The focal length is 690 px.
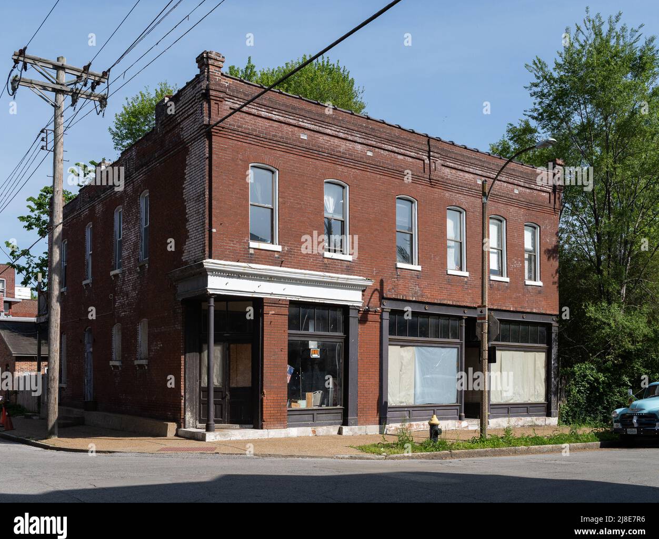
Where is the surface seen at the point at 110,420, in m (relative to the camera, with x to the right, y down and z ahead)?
(-6.78, 4.70, 21.55)

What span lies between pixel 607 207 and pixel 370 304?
13.2 m

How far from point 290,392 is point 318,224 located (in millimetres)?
4667

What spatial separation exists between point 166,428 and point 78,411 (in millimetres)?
7811

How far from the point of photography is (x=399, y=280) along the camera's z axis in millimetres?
21031

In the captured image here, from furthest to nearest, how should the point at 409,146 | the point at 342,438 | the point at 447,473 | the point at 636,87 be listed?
the point at 636,87
the point at 409,146
the point at 342,438
the point at 447,473

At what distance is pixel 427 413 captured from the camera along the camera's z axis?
849 inches

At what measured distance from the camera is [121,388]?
72.8 feet

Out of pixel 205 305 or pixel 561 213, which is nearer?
pixel 205 305

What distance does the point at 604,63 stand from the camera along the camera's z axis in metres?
26.2

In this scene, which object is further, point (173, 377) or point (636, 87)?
point (636, 87)

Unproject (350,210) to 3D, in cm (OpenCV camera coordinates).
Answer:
(62, -172, 2013)

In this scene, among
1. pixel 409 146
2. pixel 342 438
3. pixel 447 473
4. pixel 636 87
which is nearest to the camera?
pixel 447 473

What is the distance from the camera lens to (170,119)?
19564 mm

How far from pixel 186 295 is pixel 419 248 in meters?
7.68

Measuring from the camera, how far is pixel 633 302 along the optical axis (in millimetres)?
27968

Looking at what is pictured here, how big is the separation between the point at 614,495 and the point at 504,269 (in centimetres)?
1515

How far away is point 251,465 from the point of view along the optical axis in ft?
41.7

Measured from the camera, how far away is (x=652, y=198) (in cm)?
2625

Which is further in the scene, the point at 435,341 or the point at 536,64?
the point at 536,64

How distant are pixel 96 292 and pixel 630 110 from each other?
68.6 ft

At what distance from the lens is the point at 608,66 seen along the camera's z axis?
2585 centimetres

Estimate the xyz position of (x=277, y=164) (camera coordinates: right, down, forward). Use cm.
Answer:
(-139, -282, 1869)
